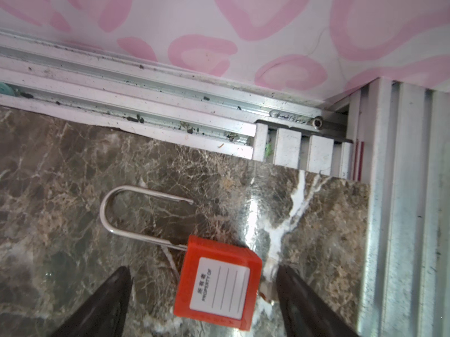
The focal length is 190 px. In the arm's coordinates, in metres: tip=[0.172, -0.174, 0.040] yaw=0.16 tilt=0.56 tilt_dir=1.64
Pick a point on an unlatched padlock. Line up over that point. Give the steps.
Unlatched padlock: pixel (220, 275)
Where the gripper would land: (199, 265)
Error right in the image ≈ 0.012 m
Error up in the image ≈ -0.006 m
Image right, in the arm's axes = (cos(yaw), sin(yaw)) = (cos(0.16), sin(0.16)) = (0.987, 0.159)
Image up, in the arm's axes = (-sin(yaw), cos(yaw)) = (-0.159, 0.987)
Move = error right × image right + error up × image up = 0.012 × (0.987, 0.159) + (-0.006) × (-0.159, 0.987) = (0.013, -0.004) m
Goal = tip + move = (0.172, -0.174) + (0.013, -0.004) = (0.185, -0.178) m
Length of the move = √(0.013² + (-0.004)²) = 0.014 m
Lined up to begin with (within 0.02 m)? 0.014 < 0.02, so yes
